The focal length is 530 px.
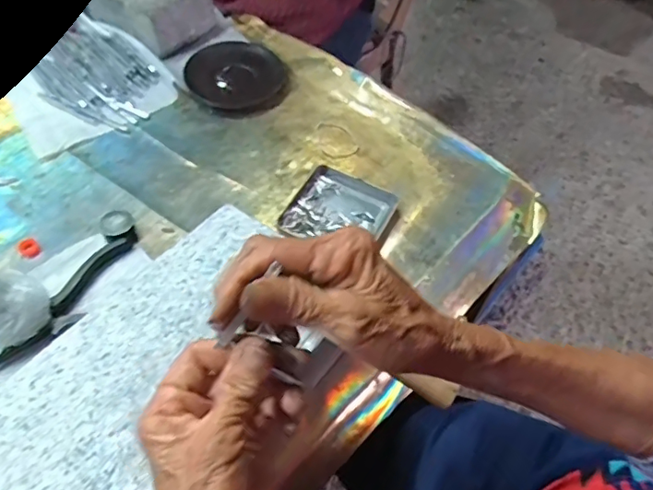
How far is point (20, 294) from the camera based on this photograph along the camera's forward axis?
42.2 centimetres

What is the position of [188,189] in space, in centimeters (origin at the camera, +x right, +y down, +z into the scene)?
(-14.5, -5.9, 55.7)

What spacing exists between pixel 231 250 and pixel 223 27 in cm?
46.5

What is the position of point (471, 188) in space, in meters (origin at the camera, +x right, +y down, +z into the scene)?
(0.159, -0.062, 0.580)

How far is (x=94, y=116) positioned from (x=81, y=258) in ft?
0.679

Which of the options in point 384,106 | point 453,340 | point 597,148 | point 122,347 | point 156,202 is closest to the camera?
point 453,340

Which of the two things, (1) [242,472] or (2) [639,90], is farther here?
(2) [639,90]

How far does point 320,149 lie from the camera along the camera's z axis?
0.601m

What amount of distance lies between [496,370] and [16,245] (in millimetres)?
450

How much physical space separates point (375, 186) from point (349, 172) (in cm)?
3.4

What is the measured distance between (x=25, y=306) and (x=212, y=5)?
0.500m

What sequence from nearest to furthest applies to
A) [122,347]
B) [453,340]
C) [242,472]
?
[242,472]
[453,340]
[122,347]

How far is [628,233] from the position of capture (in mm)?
1240

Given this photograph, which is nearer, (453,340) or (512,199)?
(453,340)

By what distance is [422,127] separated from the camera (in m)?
0.616

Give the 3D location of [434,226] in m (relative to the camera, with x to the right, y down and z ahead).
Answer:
(0.110, -0.019, 0.536)

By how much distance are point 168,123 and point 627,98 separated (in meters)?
1.504

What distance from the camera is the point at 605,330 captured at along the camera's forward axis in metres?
1.077

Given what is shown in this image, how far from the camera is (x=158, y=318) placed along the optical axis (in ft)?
1.237

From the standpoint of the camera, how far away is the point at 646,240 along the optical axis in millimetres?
1218

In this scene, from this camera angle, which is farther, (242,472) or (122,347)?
(122,347)

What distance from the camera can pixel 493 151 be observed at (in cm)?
141.0

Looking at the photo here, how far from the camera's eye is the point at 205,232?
1.399 ft
